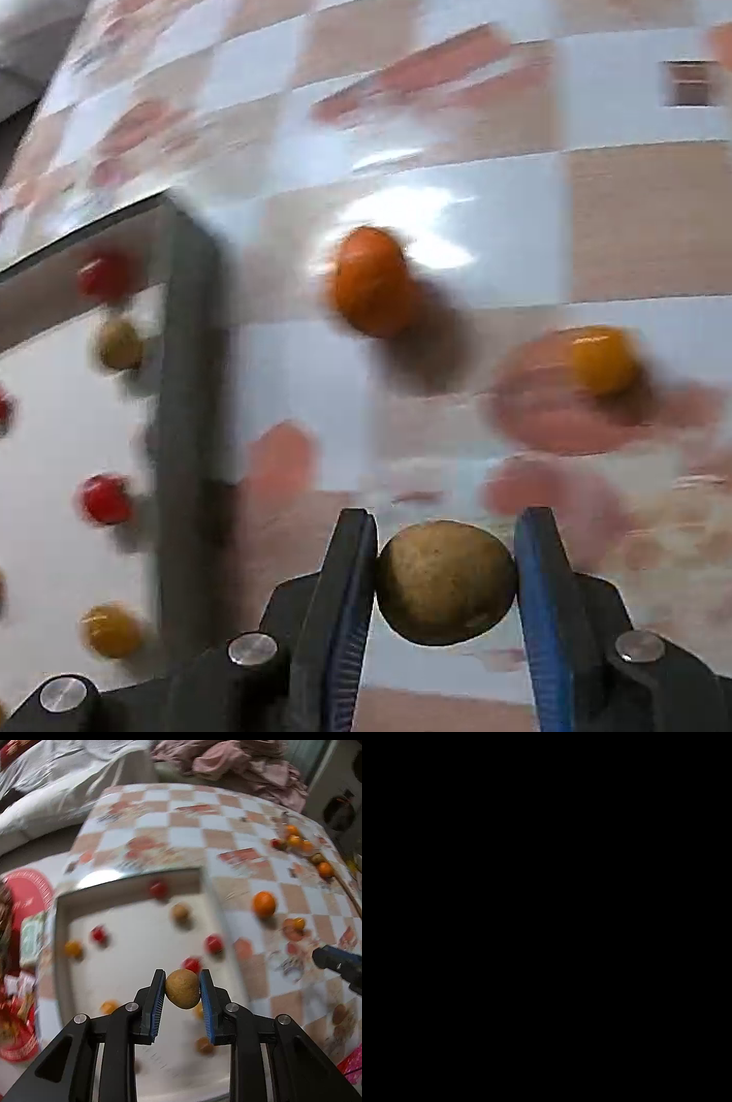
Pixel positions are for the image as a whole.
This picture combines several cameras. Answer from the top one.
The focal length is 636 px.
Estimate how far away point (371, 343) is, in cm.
22.6
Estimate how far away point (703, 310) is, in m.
0.19
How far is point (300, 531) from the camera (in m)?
0.21
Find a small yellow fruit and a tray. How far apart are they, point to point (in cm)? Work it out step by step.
Small yellow fruit: at (603, 360), depth ≈ 17.9 cm
Tray: at (190, 326), depth ≈ 23.1 cm
Difference across the image ≈ 14.4 cm
Depth difference = 23.1 - 17.9 = 5.2 cm
Total distance = √(difference across the image² + depth difference²) = √(14.4² + 5.2²) = 15.3 cm
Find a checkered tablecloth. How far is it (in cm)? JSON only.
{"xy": [665, 203], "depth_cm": 20.7}
